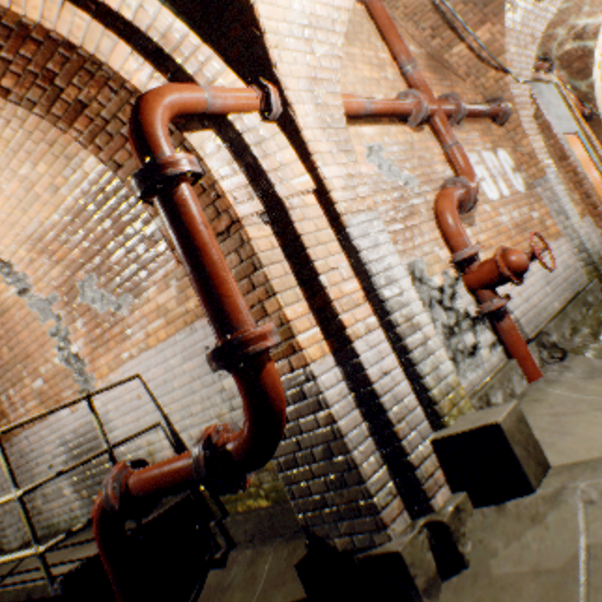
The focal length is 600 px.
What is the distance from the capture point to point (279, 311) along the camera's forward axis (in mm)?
3715

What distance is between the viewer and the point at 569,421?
453cm

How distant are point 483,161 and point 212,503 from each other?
482 centimetres

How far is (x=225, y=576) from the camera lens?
515 cm

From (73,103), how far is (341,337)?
225 cm

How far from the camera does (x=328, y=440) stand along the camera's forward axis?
3.73 m

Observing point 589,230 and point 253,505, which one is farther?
point 589,230

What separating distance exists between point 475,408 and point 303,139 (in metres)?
2.32

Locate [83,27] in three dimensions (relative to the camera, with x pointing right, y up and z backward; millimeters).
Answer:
(-1284, 1619, -3318)

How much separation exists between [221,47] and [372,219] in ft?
5.28

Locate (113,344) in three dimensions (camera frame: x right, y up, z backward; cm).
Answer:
(-190, -41, -598)

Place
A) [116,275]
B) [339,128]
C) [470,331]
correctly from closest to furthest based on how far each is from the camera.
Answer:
1. [339,128]
2. [470,331]
3. [116,275]

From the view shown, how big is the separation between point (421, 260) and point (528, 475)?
1.97 meters

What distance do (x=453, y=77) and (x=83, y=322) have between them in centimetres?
544

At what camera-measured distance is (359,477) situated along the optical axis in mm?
3656

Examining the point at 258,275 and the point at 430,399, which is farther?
the point at 430,399

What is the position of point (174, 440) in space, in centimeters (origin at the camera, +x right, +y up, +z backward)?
(-121, -129, -579)

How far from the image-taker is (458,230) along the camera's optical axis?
5376 mm

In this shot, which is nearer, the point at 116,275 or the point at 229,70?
the point at 229,70

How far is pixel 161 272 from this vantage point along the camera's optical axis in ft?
17.2

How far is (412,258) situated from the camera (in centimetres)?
496

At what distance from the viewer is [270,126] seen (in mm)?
4000

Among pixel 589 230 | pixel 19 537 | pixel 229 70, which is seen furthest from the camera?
pixel 589 230
